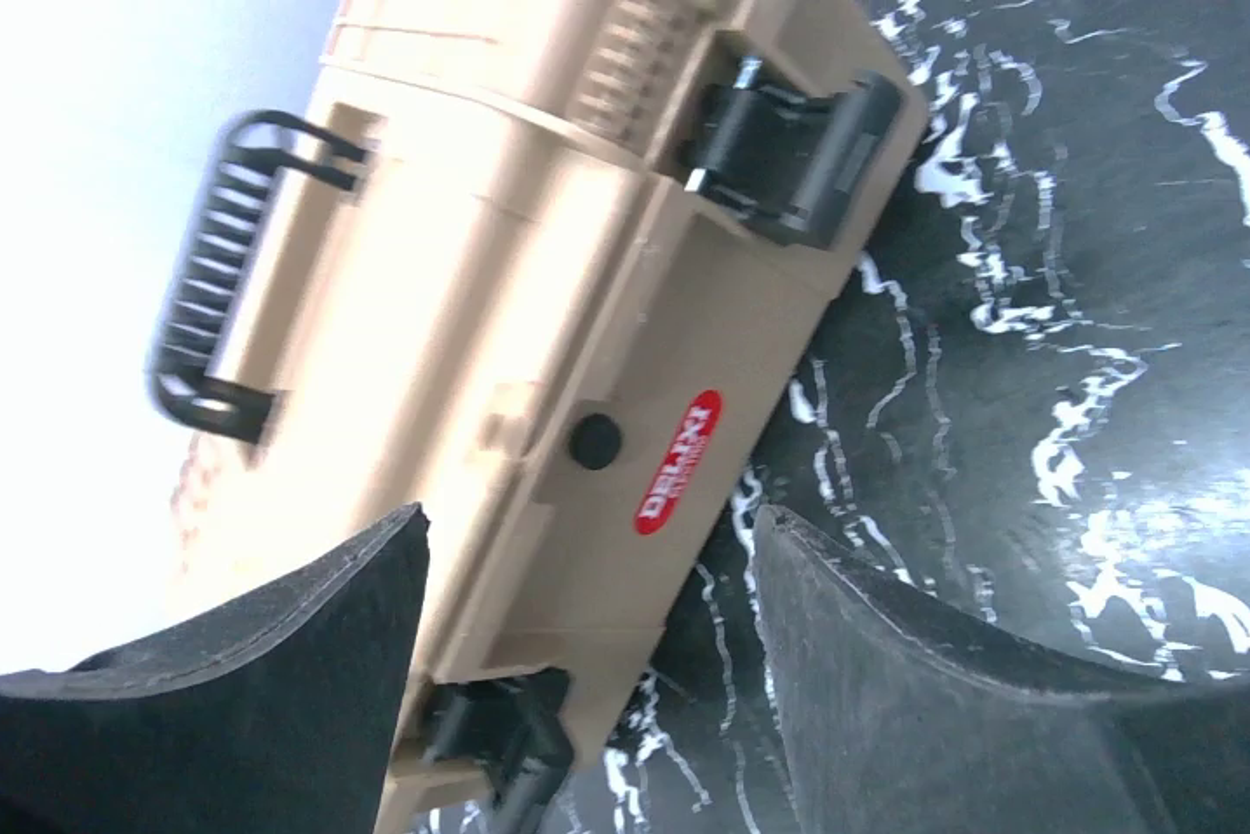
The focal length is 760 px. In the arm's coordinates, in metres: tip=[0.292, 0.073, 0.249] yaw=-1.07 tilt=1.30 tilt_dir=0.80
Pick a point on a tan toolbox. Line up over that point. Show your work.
Tan toolbox: at (563, 201)
Going straight down, the gripper lands at: (1015, 583)
Error right in the image ≈ -0.059 m
Error up in the image ≈ 0.121 m
Image right, in the arm's axes = (cos(yaw), sin(yaw)) = (cos(-1.07), sin(-1.07)) = (0.480, -0.877)
Image up, in the arm's axes = (-sin(yaw), cos(yaw)) = (0.877, 0.480)
Move = error right * image right + error up * image up = -0.059 * (0.480, -0.877) + 0.121 * (0.877, 0.480) = (0.078, 0.110) m
Goal = tip + move = (0.292, 0.073) + (0.078, 0.110) = (0.370, 0.183) m
Distance to move = sqrt(0.078^2 + 0.110^2) = 0.135 m
Already lined up (within 0.02 m)? 0.135 >= 0.02, so no
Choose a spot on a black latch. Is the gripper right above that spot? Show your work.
Black latch: at (491, 723)
Going straight down, the gripper lands at: (1015, 583)
Error right in the image ≈ -0.166 m
Error up in the image ≈ -0.053 m
Image right, in the arm's axes = (cos(yaw), sin(yaw)) = (cos(-1.07), sin(-1.07)) = (0.480, -0.877)
Image up, in the arm's axes = (-sin(yaw), cos(yaw)) = (0.877, 0.480)
Move = error right * image right + error up * image up = -0.166 * (0.480, -0.877) + (-0.053) * (0.877, 0.480) = (-0.126, 0.120) m
Goal = tip + move = (0.292, 0.073) + (-0.126, 0.120) = (0.166, 0.193) m
Distance to move = sqrt((-0.126)^2 + 0.120^2) = 0.174 m
Lined up (within 0.02 m)? 0.174 >= 0.02, so no
